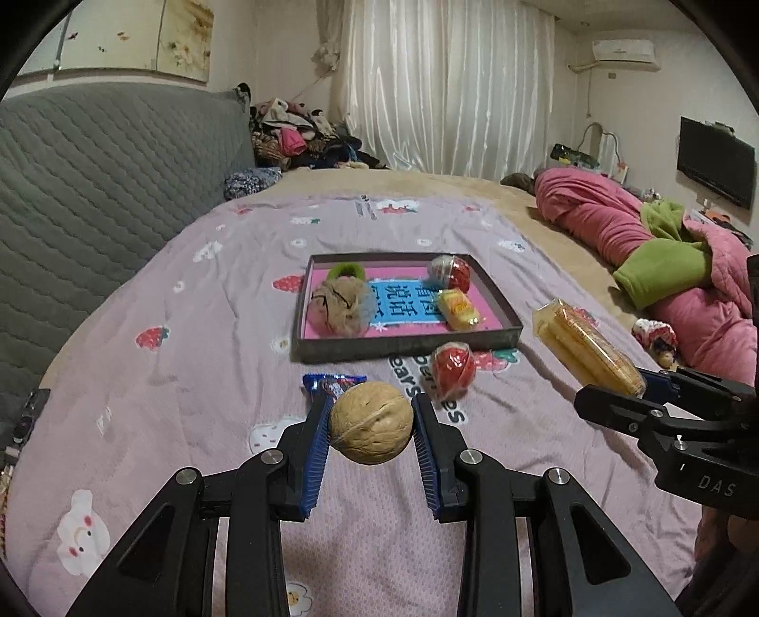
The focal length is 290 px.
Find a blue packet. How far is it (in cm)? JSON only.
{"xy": [332, 383], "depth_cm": 29.9}
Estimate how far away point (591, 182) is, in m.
0.718
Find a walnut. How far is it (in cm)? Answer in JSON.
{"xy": [371, 423], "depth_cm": 9.9}
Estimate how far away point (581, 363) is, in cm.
13.4
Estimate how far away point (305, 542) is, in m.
0.178
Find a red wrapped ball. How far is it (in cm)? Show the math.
Position in the image: (453, 369)
Edges: (430, 377), (476, 365)
Size in pixels = √((476 − 430)² + (377 − 365)²) = 48 px
True size ≈ 5.1 cm
Distance from the camera = focal length × true size / size in pixels = 290 × 5.1 / 48 = 30.8 cm
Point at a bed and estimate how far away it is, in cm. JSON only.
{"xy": [190, 380], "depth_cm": 29.9}
